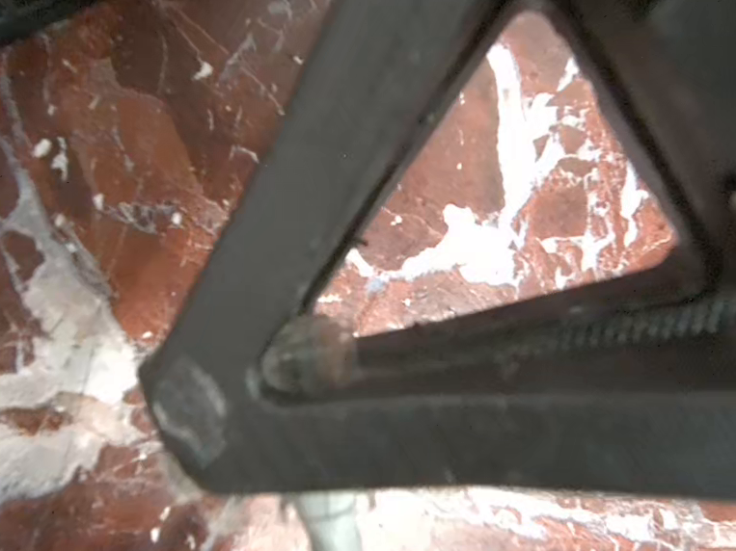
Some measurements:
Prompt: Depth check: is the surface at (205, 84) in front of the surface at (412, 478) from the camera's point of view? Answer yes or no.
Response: no

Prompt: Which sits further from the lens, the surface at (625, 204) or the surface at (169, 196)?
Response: the surface at (625, 204)

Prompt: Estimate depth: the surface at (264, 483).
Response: roughly 7.3 cm

